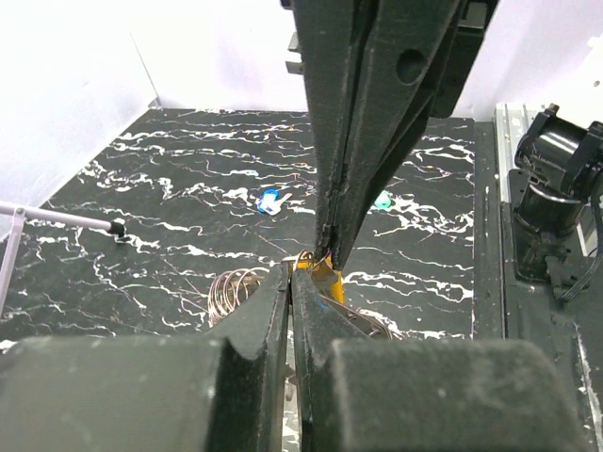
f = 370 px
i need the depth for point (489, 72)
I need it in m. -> 0.616 metres from the camera.
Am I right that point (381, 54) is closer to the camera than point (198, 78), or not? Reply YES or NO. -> YES
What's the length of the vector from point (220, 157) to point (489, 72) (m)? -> About 0.486 metres apart.
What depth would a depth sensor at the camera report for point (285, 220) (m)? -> Roughly 0.533 metres.
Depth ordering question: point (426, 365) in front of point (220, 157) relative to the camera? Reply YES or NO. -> YES
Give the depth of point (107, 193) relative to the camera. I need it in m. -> 0.646 metres or so.
